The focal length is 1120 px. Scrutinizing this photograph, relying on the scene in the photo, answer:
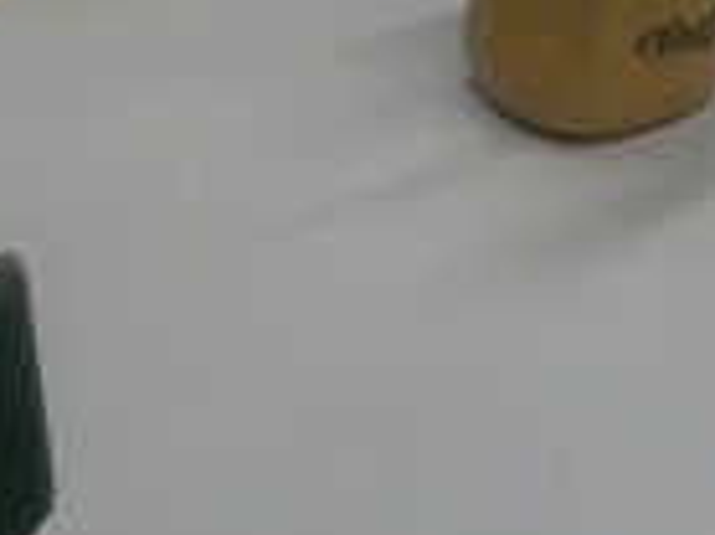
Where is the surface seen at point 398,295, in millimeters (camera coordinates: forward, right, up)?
(270, 11, -7)

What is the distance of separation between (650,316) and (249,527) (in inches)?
4.28

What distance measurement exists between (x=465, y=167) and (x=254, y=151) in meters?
0.06

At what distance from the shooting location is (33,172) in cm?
31.0

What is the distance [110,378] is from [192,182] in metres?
0.08

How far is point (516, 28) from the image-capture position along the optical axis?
312 mm

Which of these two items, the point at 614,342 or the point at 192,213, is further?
the point at 192,213

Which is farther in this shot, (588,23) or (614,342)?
(588,23)

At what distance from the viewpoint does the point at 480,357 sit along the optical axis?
0.25m

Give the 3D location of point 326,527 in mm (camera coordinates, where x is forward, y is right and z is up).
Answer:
(216, -5, -49)

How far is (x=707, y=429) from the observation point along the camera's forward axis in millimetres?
234

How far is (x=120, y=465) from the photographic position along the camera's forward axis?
22.8cm

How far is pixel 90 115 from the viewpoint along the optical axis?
0.33 meters

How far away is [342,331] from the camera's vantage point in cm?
26.0

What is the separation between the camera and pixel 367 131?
12.92 inches

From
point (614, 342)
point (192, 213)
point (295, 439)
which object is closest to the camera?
point (295, 439)

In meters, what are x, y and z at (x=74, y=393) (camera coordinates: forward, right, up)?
(0.244, -0.059, -0.027)

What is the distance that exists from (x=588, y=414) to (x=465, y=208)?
79 mm

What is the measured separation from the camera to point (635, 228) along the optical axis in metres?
0.29

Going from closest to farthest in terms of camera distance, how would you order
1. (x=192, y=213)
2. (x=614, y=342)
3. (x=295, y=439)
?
(x=295, y=439)
(x=614, y=342)
(x=192, y=213)
